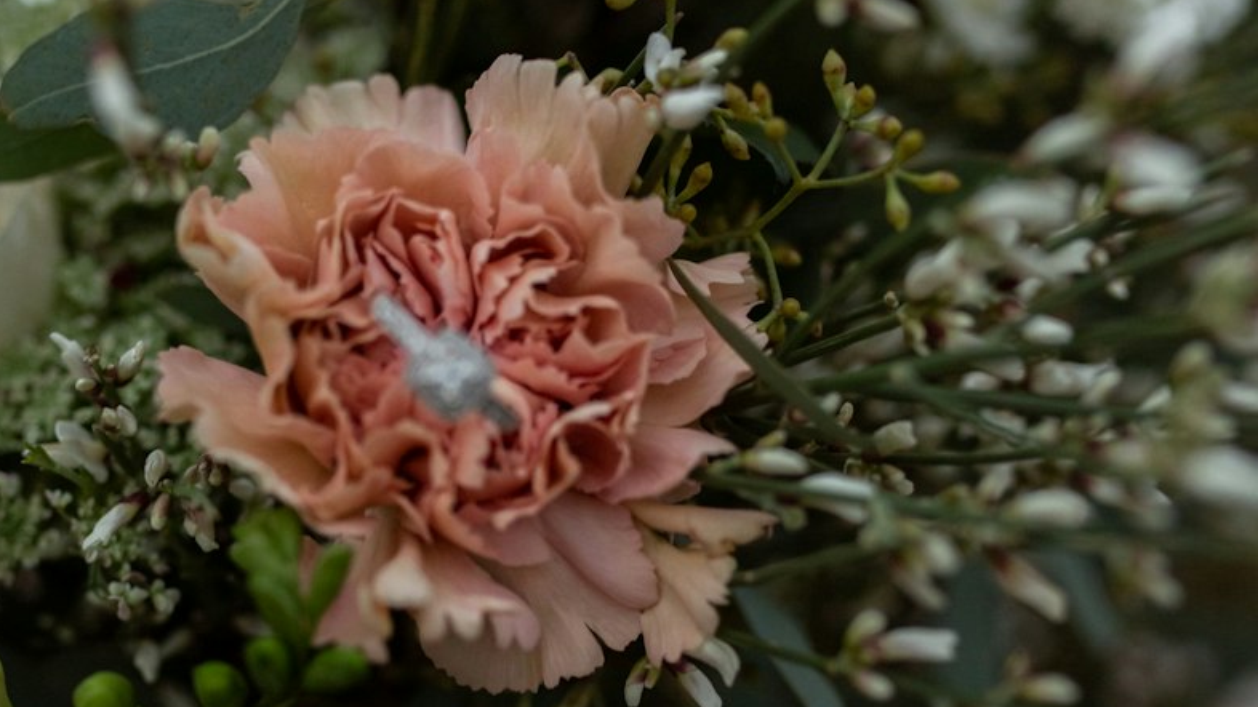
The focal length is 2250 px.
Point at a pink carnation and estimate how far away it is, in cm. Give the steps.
Position in the image: (552, 336)
Edges: (328, 91), (663, 663)
Apparent size = √((663 − 328)² + (663 − 91)²) = 663 px
Physical size ≈ 6.5 cm
Depth = focal length × physical size / apparent size = 2250 × 6.5 / 663 = 22.1 cm
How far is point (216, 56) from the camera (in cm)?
23.7
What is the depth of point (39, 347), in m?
0.264
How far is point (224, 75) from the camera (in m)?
0.236
